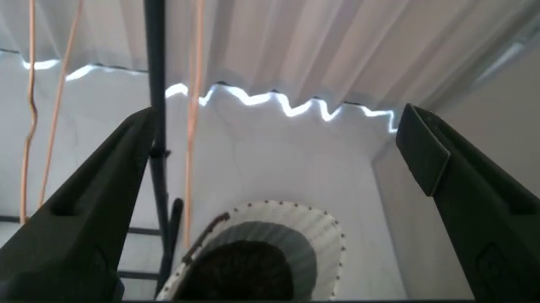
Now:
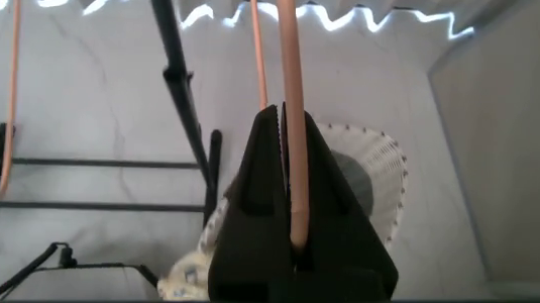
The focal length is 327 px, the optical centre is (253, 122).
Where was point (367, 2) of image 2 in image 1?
[322, 95]
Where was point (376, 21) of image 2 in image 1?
[330, 112]
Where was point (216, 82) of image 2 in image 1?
[183, 153]
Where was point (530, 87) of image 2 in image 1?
hidden
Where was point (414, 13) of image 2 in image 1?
[361, 108]
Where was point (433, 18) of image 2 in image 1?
[376, 114]
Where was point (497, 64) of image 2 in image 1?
hidden
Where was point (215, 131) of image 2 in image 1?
[177, 199]
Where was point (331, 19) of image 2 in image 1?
[291, 107]
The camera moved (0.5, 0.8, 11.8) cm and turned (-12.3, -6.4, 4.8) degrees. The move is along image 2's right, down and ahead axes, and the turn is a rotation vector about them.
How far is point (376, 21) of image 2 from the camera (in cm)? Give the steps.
Match in image 1: (330, 112)
Lens distortion: small
Without the rotation = (330, 112) rotated by (12.3, 6.4, -4.8) degrees = (369, 30)
Parallax in y = 30 - 21 = 9 px, too small to triangulate
Depth ~ 135.7 cm
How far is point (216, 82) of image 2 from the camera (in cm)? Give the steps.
Match in image 1: (183, 153)
Lens distortion: small
Without the rotation = (183, 153) rotated by (12.3, 6.4, -4.8) degrees = (220, 87)
Parallax in y = 87 - 82 = 5 px, too small to triangulate
Depth ~ 124.1 cm
